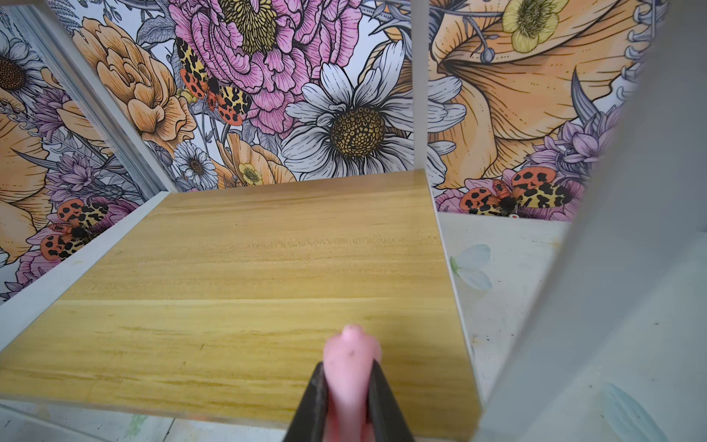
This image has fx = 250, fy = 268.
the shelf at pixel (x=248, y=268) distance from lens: 181mm
